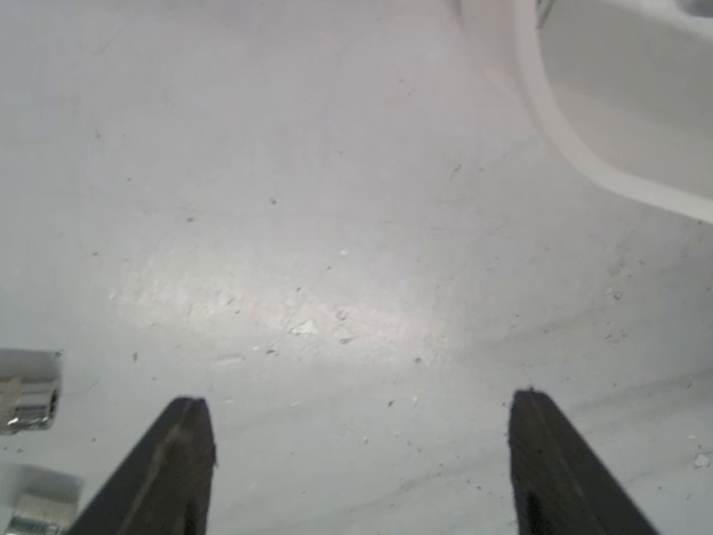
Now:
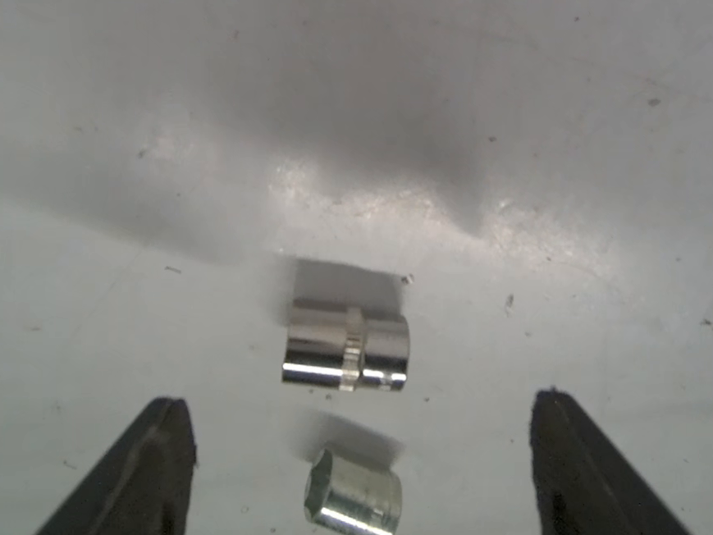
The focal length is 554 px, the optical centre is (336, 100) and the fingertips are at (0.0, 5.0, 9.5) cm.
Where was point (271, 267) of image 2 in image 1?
out of view
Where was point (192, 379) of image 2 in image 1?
out of view
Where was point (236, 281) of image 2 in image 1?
out of view
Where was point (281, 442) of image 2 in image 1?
out of view
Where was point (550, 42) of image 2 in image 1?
[115, 194]
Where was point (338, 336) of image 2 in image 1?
out of view
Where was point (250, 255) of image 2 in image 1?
out of view
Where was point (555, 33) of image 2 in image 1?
[117, 189]
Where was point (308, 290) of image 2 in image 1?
out of view
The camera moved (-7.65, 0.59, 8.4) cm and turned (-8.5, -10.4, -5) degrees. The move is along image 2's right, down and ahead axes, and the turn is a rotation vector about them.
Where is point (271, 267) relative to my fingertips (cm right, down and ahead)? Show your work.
In image 1: out of view, so can't triangulate
Depth ≈ 12.0 cm
Right of the camera ≈ -1.4 cm
Down from the camera ≈ 3.4 cm
From the fingertips = (right, down, depth) - fingertips = (-1.4, 3.4, 12.0) - (0.0, 5.0, 9.5) = (-1.4, -1.6, 2.5) cm
Between the fingers? no
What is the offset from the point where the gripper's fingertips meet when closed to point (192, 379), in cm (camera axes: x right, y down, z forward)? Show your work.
In image 1: out of view, so can't triangulate
Depth ≈ 13.2 cm
Right of the camera ≈ -3.4 cm
Down from the camera ≈ 6.3 cm
From the fingertips = (right, down, depth) - fingertips = (-3.4, 6.3, 13.2) - (0.0, 5.0, 9.5) = (-3.4, 1.3, 3.7) cm
Between the fingers? no
